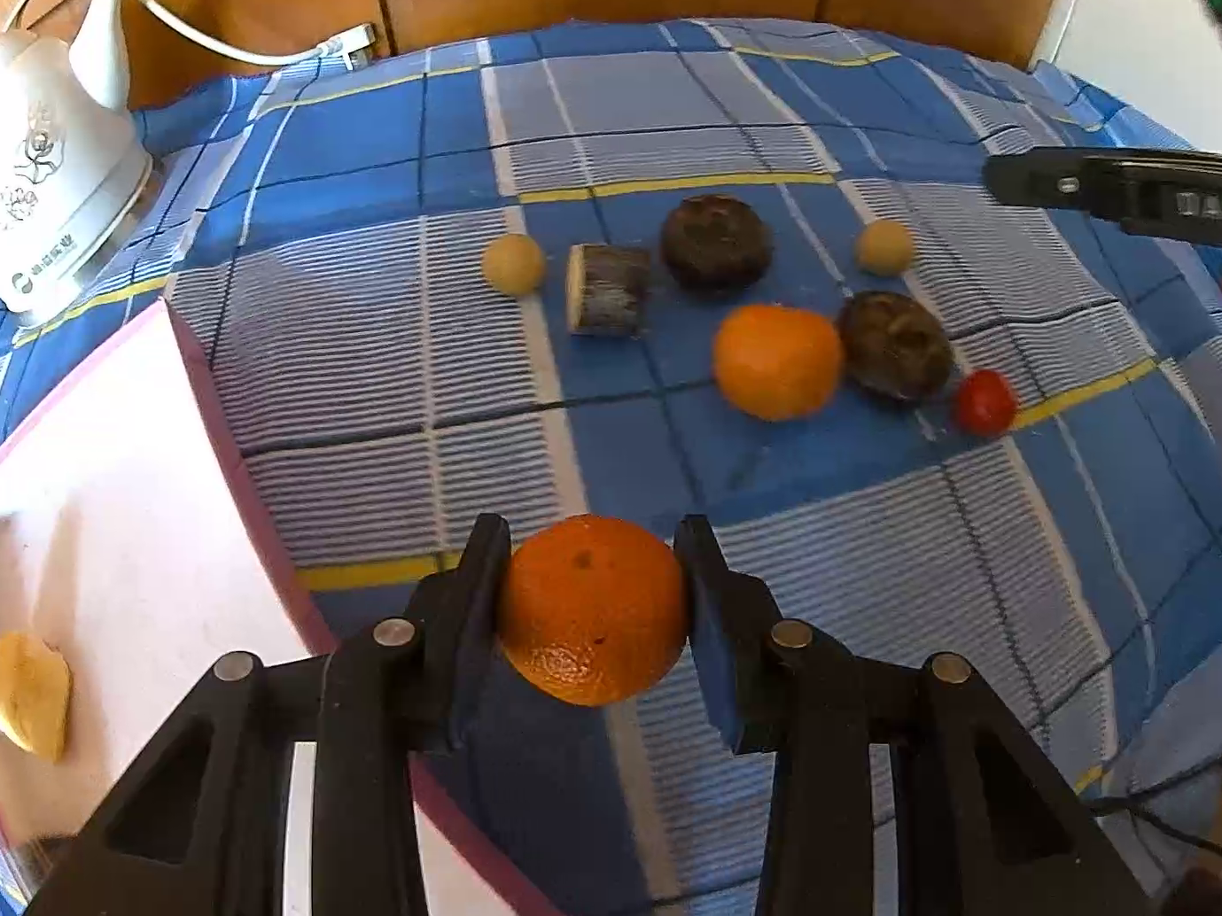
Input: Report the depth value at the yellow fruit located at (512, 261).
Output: Estimated at 19.3 cm.
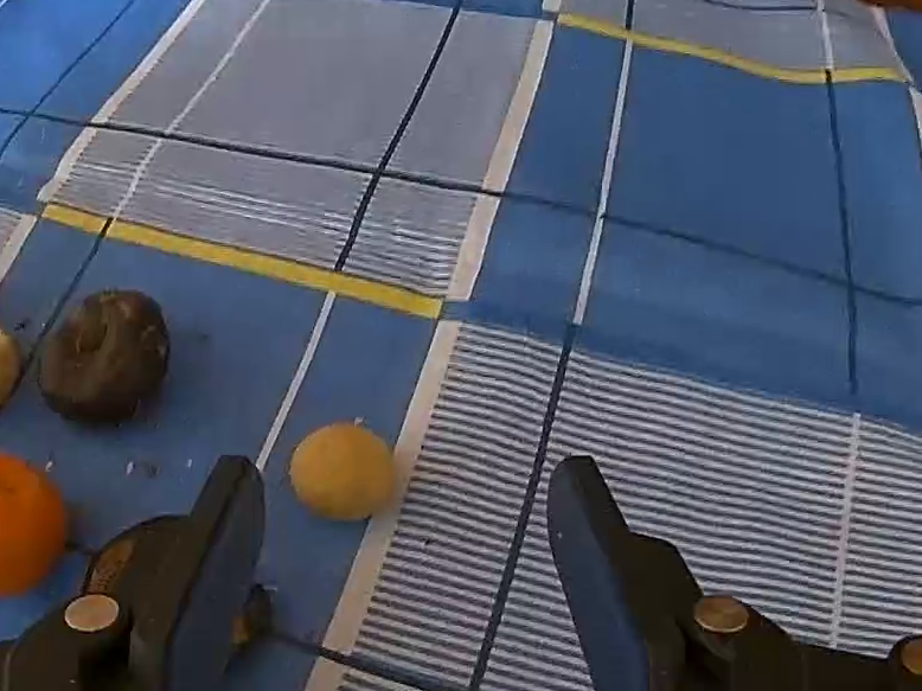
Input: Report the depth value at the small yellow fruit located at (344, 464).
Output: Estimated at 18.2 cm.
